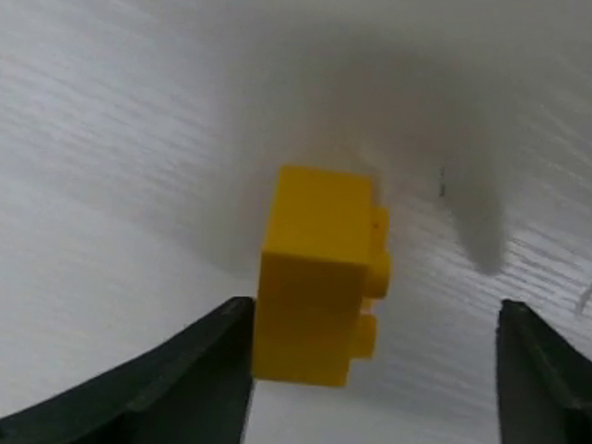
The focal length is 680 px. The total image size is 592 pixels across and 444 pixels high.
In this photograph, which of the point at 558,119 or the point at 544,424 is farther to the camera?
the point at 558,119

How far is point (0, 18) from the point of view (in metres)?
0.134

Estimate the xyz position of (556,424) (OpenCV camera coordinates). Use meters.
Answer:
(0.031, 0.024, 0.076)

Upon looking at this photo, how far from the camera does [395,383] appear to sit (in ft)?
0.572

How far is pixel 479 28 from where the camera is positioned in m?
0.124

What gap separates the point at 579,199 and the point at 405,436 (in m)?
0.084

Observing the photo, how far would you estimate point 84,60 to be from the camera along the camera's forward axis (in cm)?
13.6

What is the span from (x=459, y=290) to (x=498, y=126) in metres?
0.043

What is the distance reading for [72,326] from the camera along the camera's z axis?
0.173 metres

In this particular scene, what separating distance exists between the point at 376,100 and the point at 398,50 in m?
0.011

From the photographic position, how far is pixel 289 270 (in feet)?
0.397

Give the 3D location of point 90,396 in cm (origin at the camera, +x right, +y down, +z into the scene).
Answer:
(-2.7, 2.4, 9.4)

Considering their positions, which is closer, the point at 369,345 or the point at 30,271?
the point at 369,345

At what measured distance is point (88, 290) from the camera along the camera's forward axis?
0.547 ft

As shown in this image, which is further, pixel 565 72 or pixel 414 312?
pixel 414 312

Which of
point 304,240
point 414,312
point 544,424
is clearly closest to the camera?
point 544,424

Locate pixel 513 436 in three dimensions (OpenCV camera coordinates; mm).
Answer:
(36, 36, 108)

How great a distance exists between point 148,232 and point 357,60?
6.1 cm

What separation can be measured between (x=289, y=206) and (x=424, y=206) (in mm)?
34

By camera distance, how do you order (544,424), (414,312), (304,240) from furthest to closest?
(414,312) > (304,240) > (544,424)

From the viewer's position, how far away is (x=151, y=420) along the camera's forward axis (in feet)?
0.311

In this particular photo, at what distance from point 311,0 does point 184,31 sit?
0.025 m

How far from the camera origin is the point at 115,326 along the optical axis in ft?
0.565
